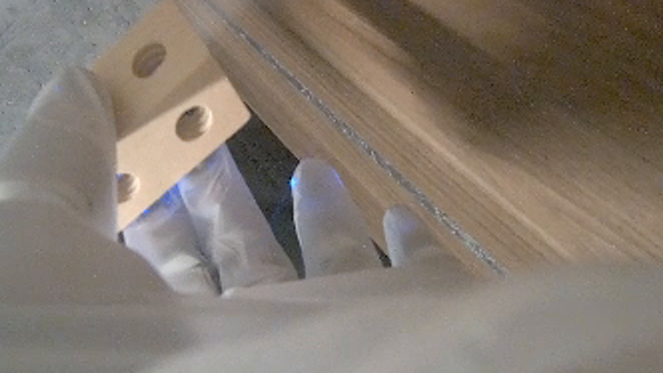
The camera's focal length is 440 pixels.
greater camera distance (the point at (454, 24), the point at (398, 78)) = The point at (398, 78).
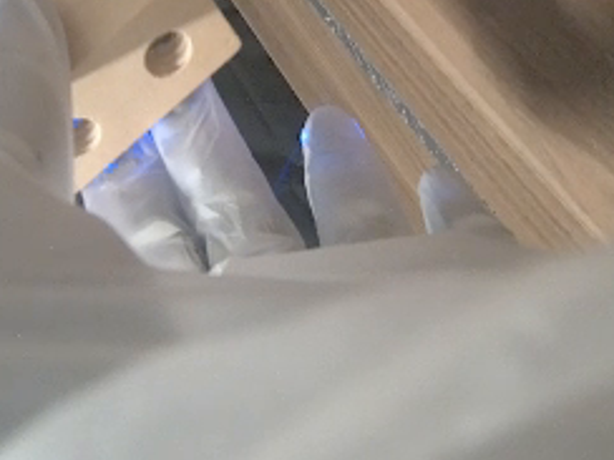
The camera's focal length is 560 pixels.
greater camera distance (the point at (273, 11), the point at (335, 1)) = The point at (273, 11).
